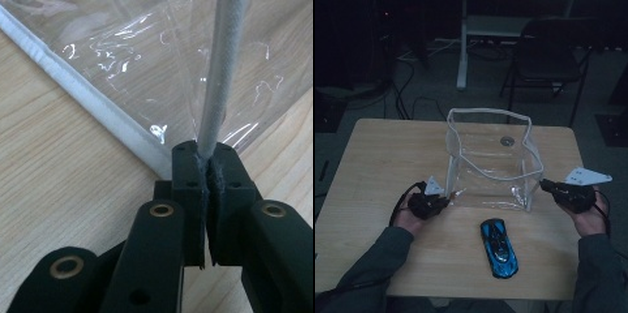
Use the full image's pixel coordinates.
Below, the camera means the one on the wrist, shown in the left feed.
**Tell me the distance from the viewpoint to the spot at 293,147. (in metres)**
Around 0.124 m

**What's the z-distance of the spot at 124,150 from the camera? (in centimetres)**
Around 13.0 cm

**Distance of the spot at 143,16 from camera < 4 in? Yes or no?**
No

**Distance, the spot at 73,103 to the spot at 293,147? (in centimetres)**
Around 10.8 cm

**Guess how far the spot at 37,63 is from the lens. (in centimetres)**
Around 16.1 cm

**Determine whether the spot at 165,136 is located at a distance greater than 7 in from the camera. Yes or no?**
No

